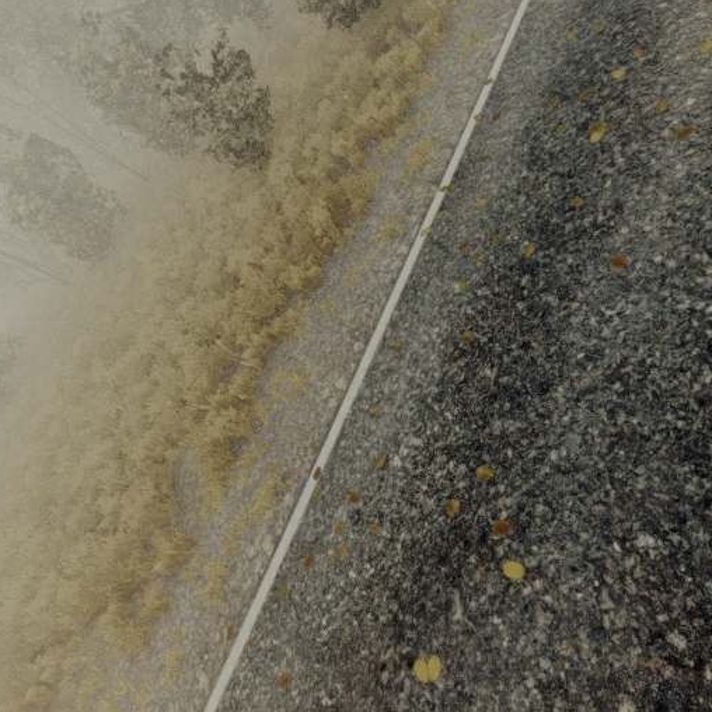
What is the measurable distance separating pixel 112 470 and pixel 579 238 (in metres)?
8.53

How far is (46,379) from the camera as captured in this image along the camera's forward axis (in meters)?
14.9

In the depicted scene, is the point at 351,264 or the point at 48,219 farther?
the point at 48,219

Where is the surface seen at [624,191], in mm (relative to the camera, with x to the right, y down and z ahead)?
(2371, -1462, 3838)

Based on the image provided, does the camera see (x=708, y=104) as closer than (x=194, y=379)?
Yes

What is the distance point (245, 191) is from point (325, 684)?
9.47 metres

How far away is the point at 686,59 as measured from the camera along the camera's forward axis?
399 centimetres

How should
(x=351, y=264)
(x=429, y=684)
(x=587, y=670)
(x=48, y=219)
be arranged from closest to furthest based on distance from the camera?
(x=587, y=670) < (x=429, y=684) < (x=351, y=264) < (x=48, y=219)

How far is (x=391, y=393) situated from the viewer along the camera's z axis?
4729mm

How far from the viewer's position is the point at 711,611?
2.43 meters

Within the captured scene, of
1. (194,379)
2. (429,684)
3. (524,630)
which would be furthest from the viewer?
(194,379)

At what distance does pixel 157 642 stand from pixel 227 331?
4.52m

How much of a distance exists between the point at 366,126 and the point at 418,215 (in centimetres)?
328

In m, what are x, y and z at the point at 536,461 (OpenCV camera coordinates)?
(1.35, 0.78, 3.37)

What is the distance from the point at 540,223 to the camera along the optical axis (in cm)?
433

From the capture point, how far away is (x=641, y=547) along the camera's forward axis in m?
2.74

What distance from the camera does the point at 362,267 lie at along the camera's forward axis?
6371mm

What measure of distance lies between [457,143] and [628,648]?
18.8ft

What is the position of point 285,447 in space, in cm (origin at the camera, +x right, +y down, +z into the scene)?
(-90, 115, 580)

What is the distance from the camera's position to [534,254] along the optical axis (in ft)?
13.8

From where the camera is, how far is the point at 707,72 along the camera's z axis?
379 centimetres

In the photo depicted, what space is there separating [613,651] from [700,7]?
18.5 ft

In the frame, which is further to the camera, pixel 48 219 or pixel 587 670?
pixel 48 219
